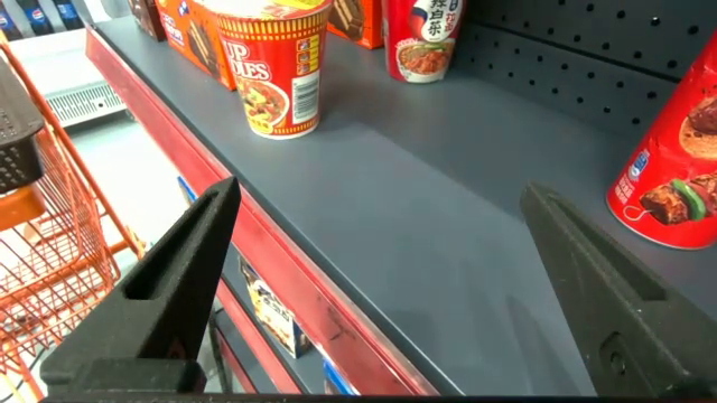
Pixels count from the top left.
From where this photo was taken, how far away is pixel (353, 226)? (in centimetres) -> 24.1
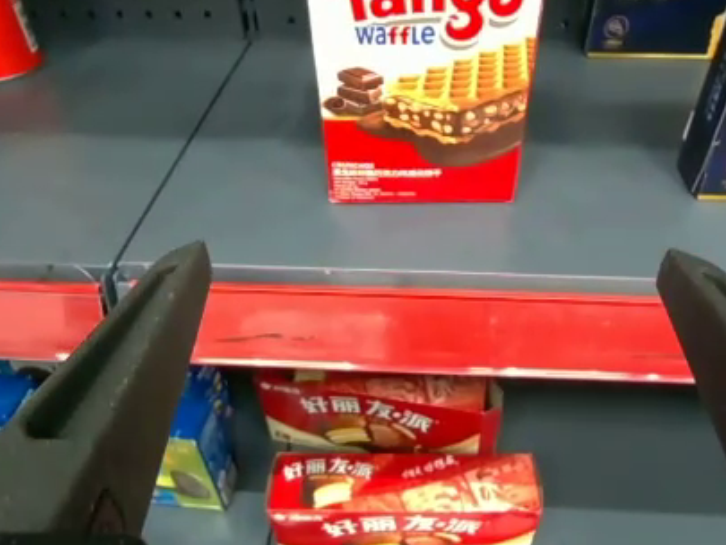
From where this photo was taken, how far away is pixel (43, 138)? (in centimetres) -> 38.1
